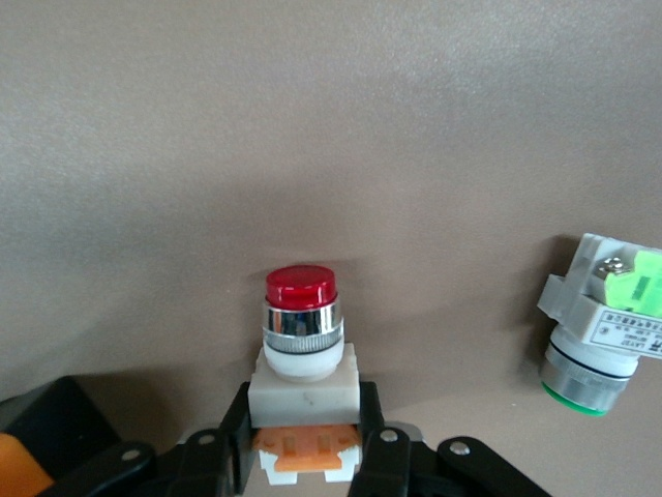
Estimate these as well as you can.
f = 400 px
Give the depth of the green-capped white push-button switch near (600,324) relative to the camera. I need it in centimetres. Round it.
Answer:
It's 13 cm away.
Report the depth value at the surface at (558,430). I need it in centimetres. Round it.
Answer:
It's 18 cm away.
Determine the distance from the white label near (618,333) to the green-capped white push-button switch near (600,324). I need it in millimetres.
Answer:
About 8 mm.
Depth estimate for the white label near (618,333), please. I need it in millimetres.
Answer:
The white label near (618,333) sits about 132 mm away.
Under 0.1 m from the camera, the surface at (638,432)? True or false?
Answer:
false
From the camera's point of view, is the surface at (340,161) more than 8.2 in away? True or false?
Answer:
false
